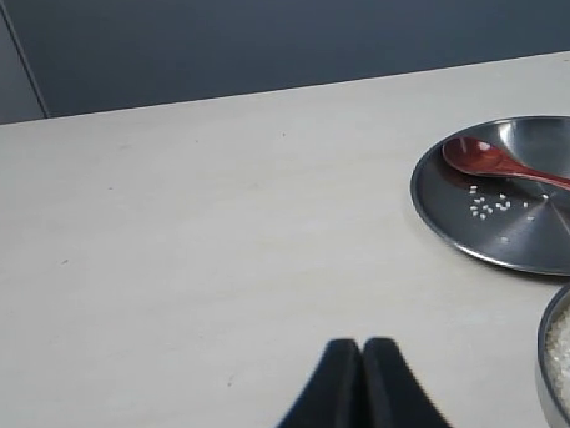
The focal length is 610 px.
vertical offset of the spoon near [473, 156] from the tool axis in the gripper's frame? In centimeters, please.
5.1 centimetres down

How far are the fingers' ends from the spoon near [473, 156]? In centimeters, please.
Approximately 38.8 centimetres

